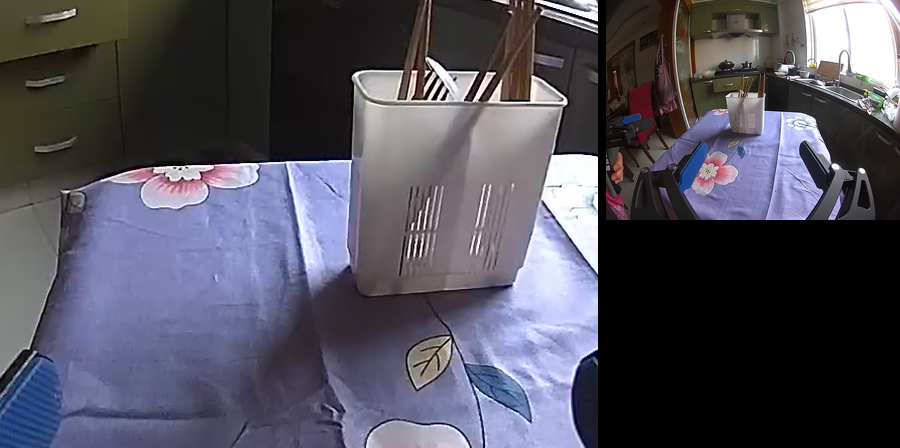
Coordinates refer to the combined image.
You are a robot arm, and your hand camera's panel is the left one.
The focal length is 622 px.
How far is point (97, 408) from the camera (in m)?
0.354
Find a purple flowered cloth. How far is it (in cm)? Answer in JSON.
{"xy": [241, 333], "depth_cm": 42.5}
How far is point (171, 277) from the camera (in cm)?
47.9
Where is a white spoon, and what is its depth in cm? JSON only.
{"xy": [438, 84], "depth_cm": 44.3}
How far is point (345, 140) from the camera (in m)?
1.721
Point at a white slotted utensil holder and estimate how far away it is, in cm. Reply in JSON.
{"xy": [458, 182], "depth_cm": 42.3}
